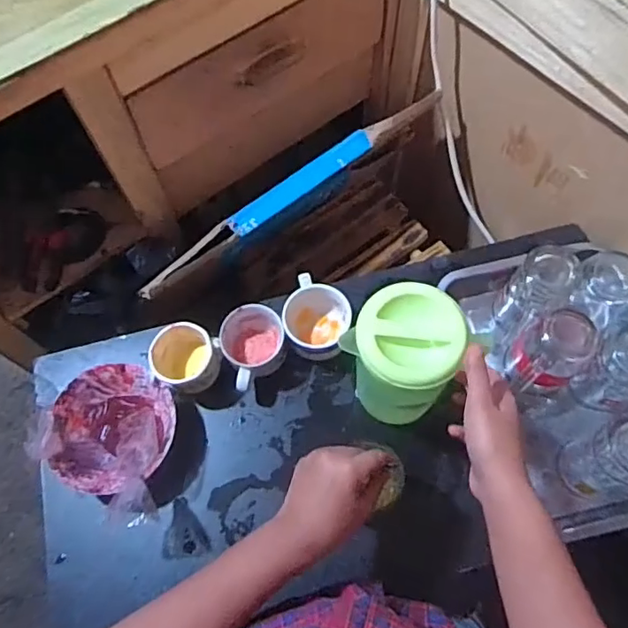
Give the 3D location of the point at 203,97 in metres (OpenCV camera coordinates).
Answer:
(-0.152, -0.299, 0.782)

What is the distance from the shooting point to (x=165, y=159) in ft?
2.628

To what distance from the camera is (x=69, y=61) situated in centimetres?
60.9

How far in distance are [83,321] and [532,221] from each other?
0.733 m

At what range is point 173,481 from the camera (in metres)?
0.704

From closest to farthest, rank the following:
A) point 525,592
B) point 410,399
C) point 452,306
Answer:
1. point 525,592
2. point 452,306
3. point 410,399

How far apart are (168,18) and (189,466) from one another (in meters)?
0.530

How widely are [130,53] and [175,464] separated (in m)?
0.491

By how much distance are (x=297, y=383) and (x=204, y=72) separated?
0.429 metres

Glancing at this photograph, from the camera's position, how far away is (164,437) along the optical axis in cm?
69.3

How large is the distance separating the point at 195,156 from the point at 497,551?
0.669 meters

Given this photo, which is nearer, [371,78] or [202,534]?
[202,534]

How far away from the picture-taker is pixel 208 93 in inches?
30.88

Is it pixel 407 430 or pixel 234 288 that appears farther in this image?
pixel 234 288

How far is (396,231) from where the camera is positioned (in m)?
0.983

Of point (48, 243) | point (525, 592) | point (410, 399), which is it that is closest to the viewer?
point (525, 592)

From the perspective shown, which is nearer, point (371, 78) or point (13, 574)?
point (371, 78)

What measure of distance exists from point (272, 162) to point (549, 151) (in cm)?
45.4

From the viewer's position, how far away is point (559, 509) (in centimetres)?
69.1

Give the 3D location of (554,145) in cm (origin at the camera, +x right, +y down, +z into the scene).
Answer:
(34.2, -24.0, 80.3)

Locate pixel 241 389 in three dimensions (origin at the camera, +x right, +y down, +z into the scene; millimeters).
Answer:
(-89, 93, 693)

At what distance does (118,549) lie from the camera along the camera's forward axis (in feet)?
2.234

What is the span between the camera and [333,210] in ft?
3.201
